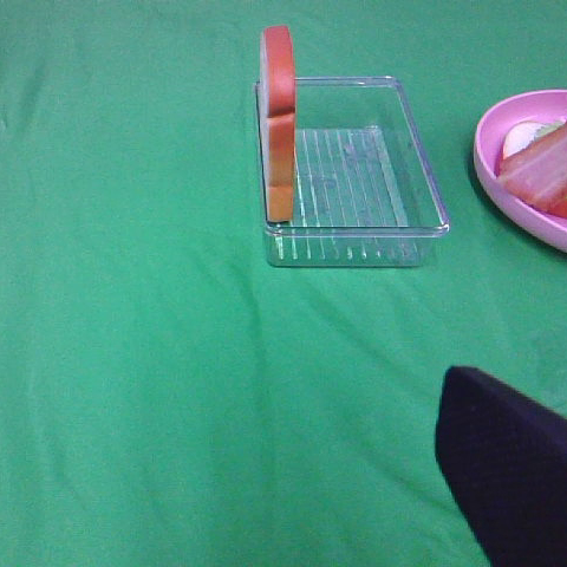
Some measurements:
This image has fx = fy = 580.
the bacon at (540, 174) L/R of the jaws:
Right.
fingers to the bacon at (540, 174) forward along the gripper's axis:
347 millimetres.
